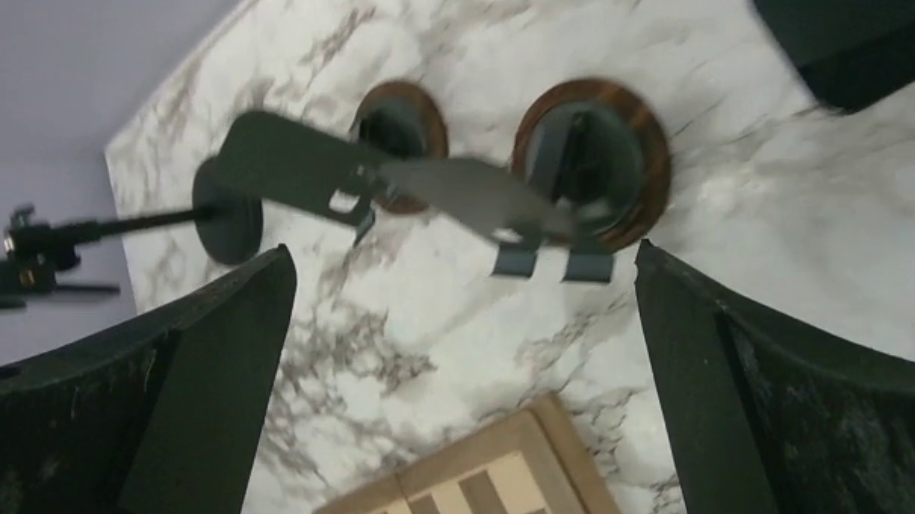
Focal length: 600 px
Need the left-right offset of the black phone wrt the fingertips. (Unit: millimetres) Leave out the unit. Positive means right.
+152

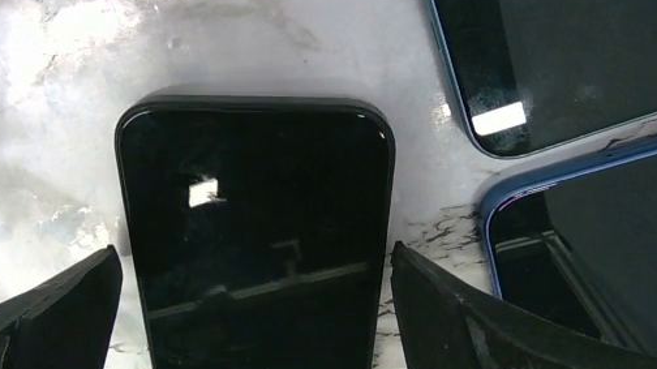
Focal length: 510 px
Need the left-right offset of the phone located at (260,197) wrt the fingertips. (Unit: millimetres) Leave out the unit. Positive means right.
+2

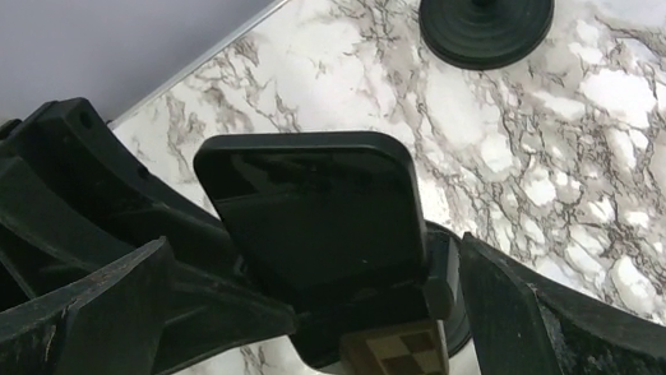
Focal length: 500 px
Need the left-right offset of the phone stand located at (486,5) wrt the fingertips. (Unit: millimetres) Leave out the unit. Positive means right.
+136

